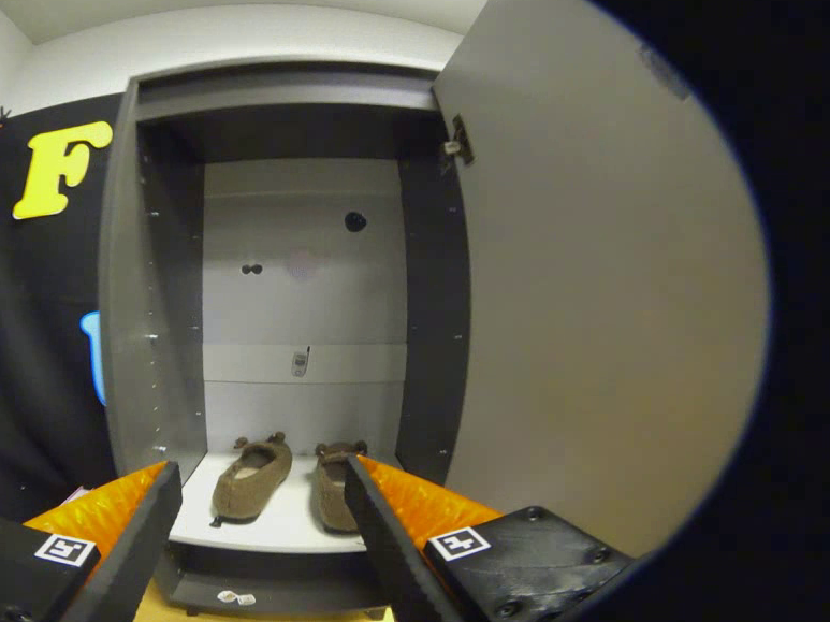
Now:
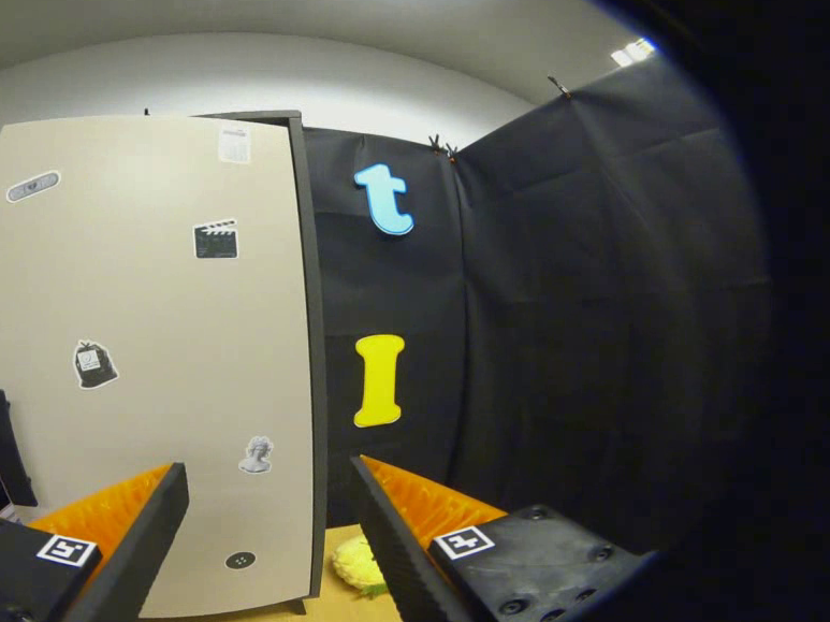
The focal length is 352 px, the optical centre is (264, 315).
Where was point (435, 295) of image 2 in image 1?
hidden
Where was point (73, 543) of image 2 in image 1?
on the gripper
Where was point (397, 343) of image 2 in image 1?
hidden
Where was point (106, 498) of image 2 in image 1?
on the gripper
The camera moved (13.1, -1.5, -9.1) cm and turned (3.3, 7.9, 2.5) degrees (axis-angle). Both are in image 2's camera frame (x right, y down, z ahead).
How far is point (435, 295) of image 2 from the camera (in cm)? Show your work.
Match in image 1: hidden, so can't triangulate
Depth by eye ~ 79.5 cm
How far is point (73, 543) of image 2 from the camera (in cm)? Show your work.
Match in image 1: it moves with the camera, so can't triangulate
Depth by eye ~ 6.6 cm
